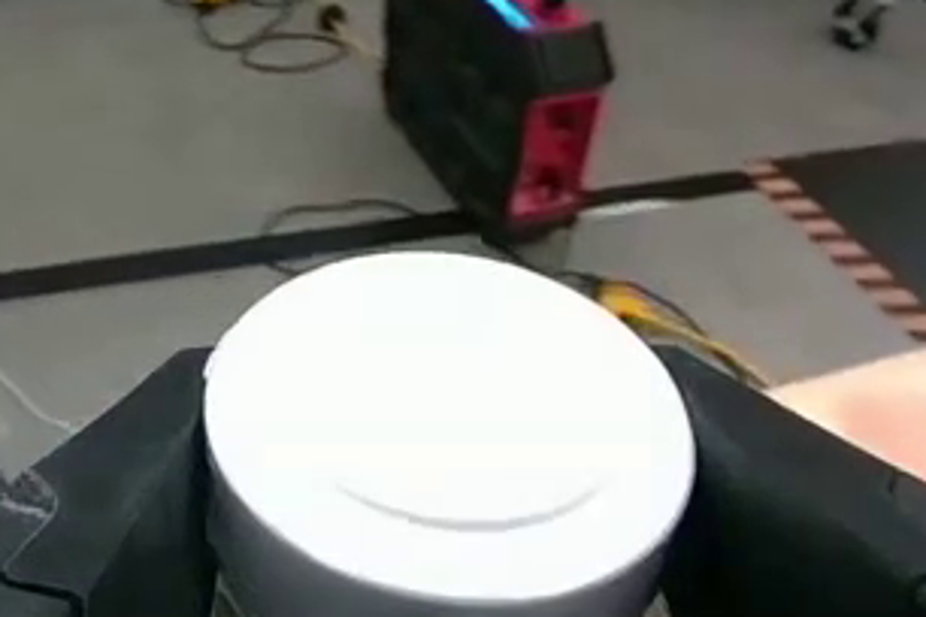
How broad is the white lid at (452, 418) (m)?
0.043 metres
Looking at this photo, what's the depth of the white lid at (452, 418) (m)?
0.087 metres
